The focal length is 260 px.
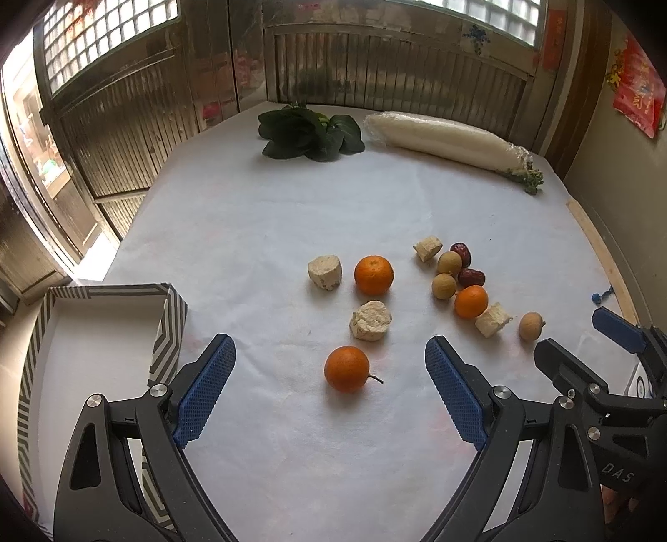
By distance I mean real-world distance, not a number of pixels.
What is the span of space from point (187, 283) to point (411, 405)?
8.88 inches

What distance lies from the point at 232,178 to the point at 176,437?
0.342 m

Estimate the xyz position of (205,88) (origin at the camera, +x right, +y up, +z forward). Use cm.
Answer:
(-29.7, 43.8, 44.1)

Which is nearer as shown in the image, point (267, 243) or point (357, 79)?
point (267, 243)

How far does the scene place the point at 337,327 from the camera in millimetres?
203

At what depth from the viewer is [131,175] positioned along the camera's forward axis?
0.631 m

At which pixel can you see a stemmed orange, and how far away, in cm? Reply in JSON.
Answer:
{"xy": [347, 369], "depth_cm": 15.6}

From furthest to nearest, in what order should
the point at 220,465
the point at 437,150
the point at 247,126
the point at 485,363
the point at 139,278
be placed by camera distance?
the point at 247,126
the point at 437,150
the point at 139,278
the point at 485,363
the point at 220,465

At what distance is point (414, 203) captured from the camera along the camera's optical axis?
300 millimetres

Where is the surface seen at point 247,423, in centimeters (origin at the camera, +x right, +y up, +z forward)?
(-5.9, -10.8, 15.5)

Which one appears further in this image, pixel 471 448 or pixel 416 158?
pixel 416 158

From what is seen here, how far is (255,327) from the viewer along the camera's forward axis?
20.1 cm

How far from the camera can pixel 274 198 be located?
300 mm

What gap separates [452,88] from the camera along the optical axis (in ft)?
1.414

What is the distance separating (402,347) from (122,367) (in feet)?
0.819

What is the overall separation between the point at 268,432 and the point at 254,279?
0.134m

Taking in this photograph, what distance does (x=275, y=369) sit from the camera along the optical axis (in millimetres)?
181

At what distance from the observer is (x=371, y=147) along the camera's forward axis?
1.258ft
